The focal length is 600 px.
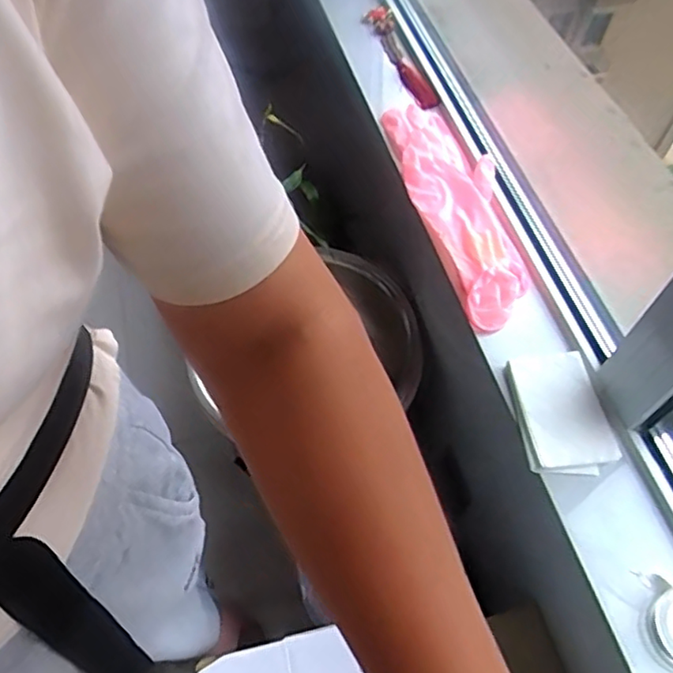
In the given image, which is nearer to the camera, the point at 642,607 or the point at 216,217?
the point at 216,217

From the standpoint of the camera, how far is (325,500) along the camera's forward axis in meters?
0.260

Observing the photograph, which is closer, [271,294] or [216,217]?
[216,217]

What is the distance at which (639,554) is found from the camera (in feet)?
1.943

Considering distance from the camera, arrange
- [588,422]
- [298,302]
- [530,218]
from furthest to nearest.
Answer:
[530,218] > [588,422] > [298,302]

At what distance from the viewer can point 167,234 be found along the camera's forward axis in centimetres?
23.2

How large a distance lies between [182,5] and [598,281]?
0.659 meters

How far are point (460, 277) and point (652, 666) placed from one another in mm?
446

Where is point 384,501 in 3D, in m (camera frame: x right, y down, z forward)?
(0.020, 0.068, 0.248)

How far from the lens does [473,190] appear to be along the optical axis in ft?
2.741

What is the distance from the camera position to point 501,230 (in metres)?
0.795

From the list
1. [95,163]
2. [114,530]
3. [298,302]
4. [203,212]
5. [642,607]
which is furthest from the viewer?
[642,607]

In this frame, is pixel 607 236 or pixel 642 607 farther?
pixel 607 236

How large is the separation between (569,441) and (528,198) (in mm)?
355

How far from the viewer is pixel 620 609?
1.876 ft

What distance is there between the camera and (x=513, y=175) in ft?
2.756

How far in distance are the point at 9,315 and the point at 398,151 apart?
30.21 inches

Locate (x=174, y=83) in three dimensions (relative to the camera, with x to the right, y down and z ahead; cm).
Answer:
(-5.9, -9.2, 21.7)

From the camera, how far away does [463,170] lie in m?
0.861

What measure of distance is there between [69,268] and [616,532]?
59.3 cm

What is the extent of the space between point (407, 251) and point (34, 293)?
2.503ft

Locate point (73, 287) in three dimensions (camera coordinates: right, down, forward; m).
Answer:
(-0.092, -0.017, 0.209)

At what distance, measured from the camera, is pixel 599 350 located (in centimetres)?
69.4
